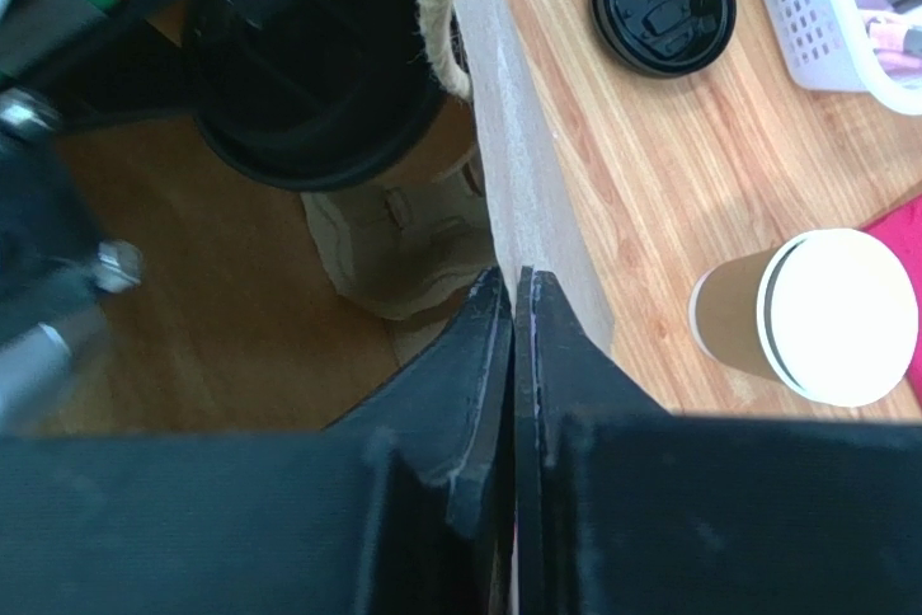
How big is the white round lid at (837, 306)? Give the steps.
Actual size ≈ 8.7 cm
Edges: (837, 229), (837, 404)
Size in pixels = 404 - 229 = 175 px
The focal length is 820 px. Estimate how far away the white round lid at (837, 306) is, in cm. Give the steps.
Depth = focal length * actual size / size in pixels = 820 * 8.7 / 175 = 40.8 cm
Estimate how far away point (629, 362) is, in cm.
48.4
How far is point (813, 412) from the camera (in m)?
0.52
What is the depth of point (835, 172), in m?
0.55
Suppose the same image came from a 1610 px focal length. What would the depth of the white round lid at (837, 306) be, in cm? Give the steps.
Depth = focal length * actual size / size in pixels = 1610 * 8.7 / 175 = 80.0 cm
